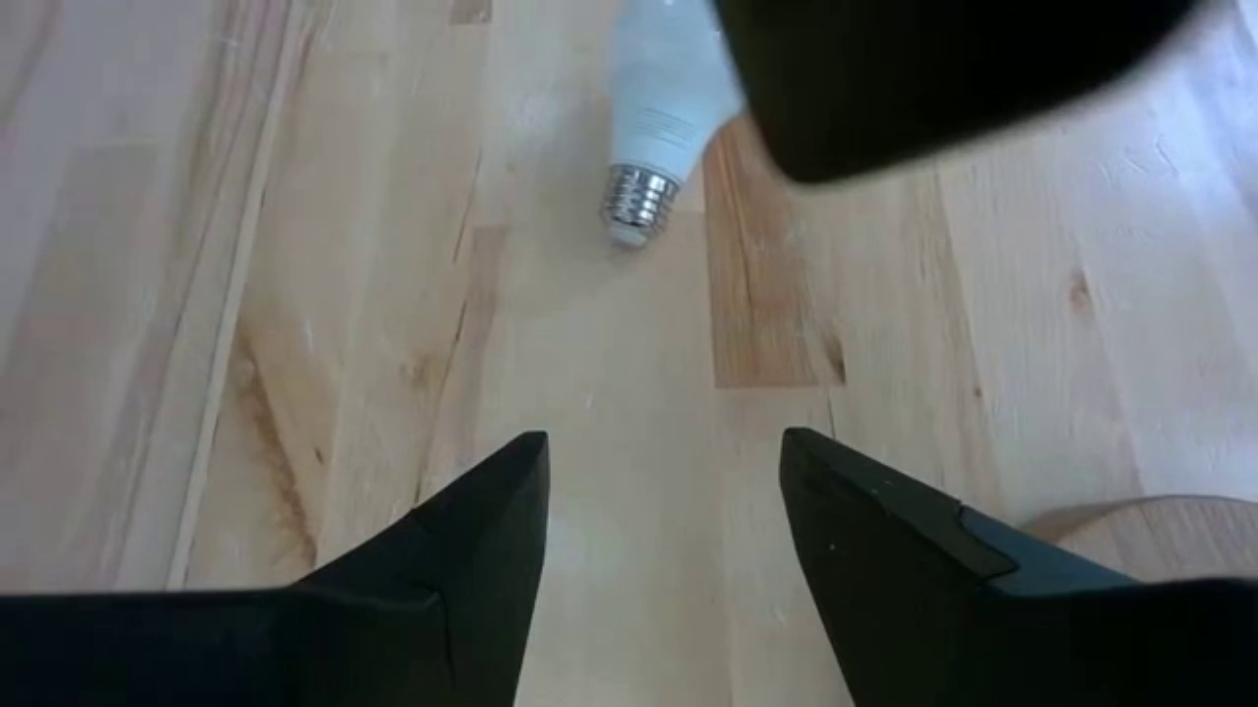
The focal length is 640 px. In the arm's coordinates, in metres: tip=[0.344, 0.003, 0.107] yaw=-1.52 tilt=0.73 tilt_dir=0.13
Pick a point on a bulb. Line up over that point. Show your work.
Bulb: at (675, 81)
Where the gripper would land: (679, 525)
Gap right in the image ≈ 0.003 m
Gap up in the image ≈ 0.143 m
Image right, in the arm's axes = (cos(yaw), sin(yaw)) = (cos(-1.52), sin(-1.52)) = (0.051, -0.999)
Image up, in the arm's axes = (-sin(yaw), cos(yaw)) = (0.999, 0.051)
Move = gap right × image right + gap up × image up = 0.003 × (0.051, -0.999) + 0.143 × (0.999, 0.051) = (0.143, 0.004) m
Goal = tip + move = (0.344, 0.003) + (0.143, 0.004) = (0.487, 0.007) m
Distance to move = √(0.143² + 0.004²) = 0.143 m
Already lined up (within 0.02 m)? 0.143 ≥ 0.02, so no
